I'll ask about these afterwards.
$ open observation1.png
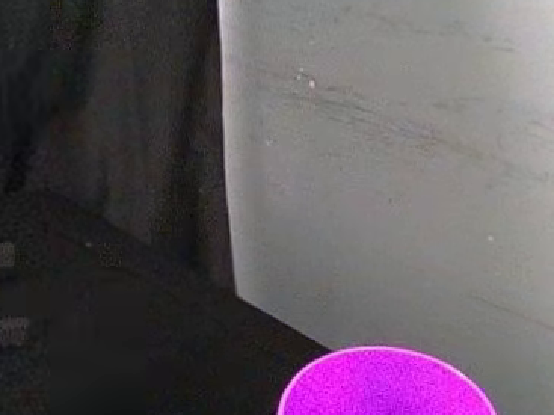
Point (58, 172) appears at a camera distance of 959 mm.
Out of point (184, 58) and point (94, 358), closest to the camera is point (94, 358).
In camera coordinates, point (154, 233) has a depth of 1037 mm.
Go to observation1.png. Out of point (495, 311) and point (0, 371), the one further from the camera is point (495, 311).
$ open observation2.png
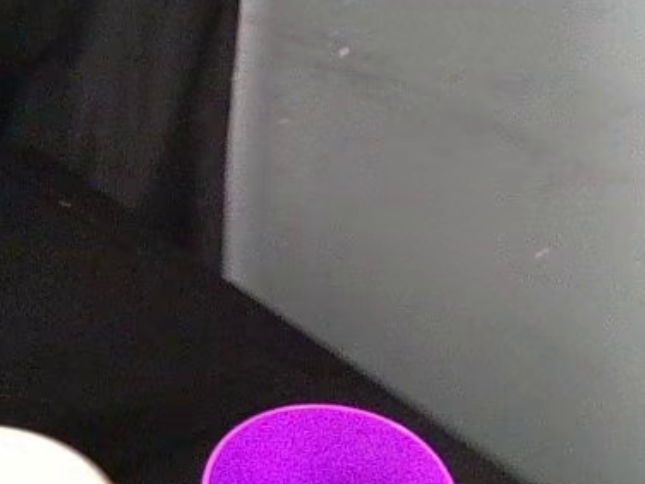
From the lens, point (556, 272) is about 722 mm away.
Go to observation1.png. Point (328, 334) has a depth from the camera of 1014 mm.
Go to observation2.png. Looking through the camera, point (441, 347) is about 837 mm away.
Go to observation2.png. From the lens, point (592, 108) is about 671 mm away.
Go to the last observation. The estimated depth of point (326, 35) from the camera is 879 mm.
